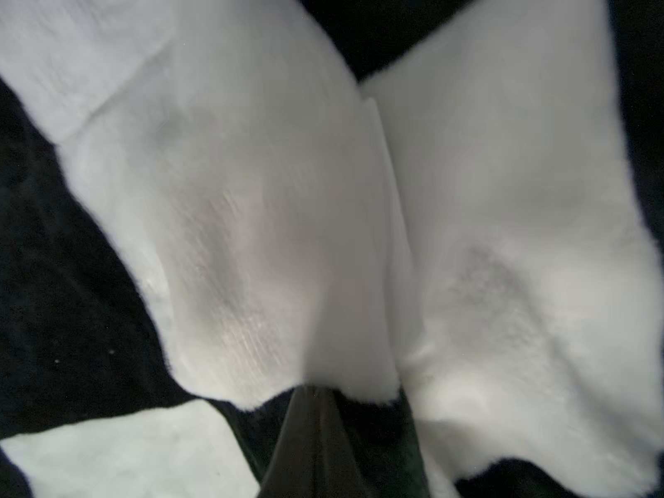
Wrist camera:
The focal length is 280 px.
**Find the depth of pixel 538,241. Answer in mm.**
Roughly 90 mm.

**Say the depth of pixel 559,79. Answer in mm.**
Roughly 79 mm.

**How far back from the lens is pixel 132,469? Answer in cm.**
Roughly 13.6 cm.

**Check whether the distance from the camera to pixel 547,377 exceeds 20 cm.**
No.

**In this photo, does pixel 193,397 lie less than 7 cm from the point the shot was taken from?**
No.

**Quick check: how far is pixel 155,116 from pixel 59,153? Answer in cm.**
Roughly 4.2 cm.

